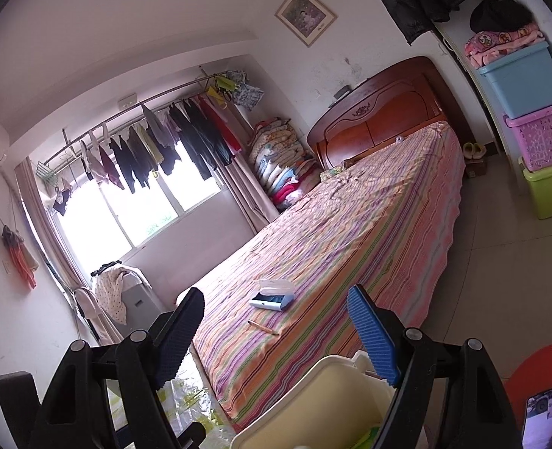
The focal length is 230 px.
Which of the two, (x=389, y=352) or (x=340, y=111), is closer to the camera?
(x=389, y=352)

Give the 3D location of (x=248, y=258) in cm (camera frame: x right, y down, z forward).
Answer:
(-15.3, 18.7, 128.3)

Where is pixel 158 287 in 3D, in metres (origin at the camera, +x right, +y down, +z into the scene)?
(-1.439, 0.763, 2.534)

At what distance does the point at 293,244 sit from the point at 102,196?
8.931ft

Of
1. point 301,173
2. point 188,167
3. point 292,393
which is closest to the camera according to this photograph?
point 292,393

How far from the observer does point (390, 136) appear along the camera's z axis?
1.764 meters

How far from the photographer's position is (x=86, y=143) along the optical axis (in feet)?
5.640

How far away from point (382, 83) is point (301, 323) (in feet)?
6.698

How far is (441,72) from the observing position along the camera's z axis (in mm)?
1190

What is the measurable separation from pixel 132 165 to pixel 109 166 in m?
0.277

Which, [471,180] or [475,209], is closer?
[475,209]

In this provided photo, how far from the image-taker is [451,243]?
0.801 metres

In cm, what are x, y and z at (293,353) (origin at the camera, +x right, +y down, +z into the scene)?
(3.4, 25.8, 41.5)

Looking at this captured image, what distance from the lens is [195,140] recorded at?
248.4 centimetres

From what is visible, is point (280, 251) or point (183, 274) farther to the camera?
point (183, 274)

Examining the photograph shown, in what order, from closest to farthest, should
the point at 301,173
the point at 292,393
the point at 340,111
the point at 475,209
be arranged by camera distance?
the point at 292,393 → the point at 475,209 → the point at 340,111 → the point at 301,173

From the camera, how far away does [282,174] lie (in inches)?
107.83

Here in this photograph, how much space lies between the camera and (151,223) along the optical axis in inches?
105.60

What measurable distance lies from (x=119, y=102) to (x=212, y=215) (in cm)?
190.5

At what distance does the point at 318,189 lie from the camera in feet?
6.952

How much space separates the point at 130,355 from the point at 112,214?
10.124 feet

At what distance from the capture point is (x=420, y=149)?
1.060 meters

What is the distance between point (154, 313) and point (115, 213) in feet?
4.561
